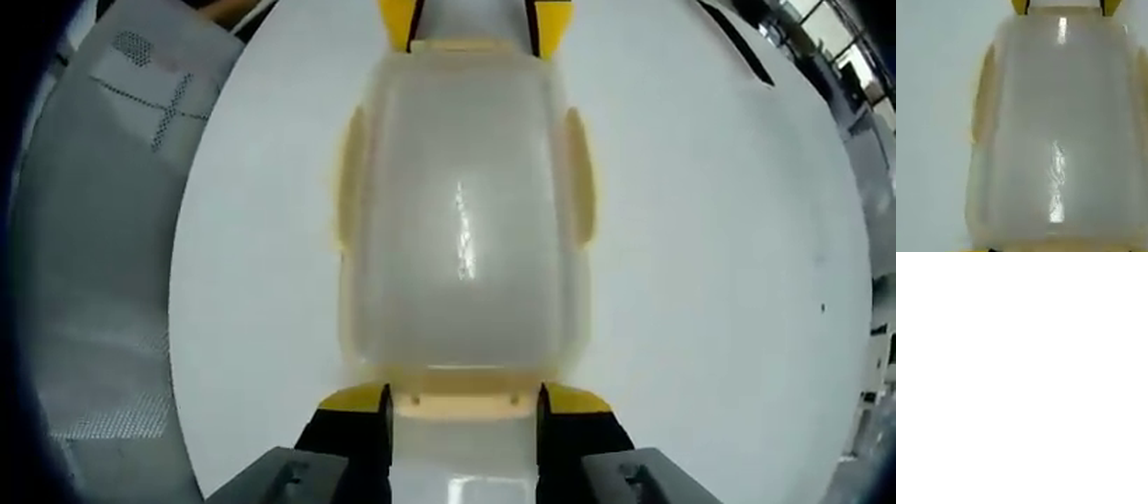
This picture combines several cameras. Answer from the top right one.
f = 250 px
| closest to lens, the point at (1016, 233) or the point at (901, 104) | The point at (1016, 233). |
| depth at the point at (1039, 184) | 127 millimeters. |
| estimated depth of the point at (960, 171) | 145 millimeters. |
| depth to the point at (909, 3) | 254 millimeters. |
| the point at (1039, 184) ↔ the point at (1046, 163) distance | 12 millimeters. |
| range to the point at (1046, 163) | 131 millimeters. |
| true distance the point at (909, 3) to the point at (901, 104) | 162 millimeters. |
